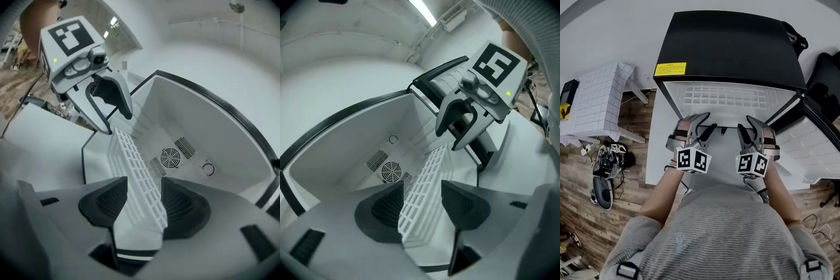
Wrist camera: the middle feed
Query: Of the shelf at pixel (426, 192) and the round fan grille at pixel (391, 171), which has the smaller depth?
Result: That would be the shelf.
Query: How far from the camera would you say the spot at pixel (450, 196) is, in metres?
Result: 0.07 metres or so.
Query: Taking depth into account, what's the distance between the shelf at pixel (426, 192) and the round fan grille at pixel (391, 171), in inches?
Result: That's roughly 7 inches.
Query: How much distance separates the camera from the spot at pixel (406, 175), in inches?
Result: It's roughly 13 inches from the lens.
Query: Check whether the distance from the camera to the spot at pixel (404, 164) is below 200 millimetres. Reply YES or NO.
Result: NO
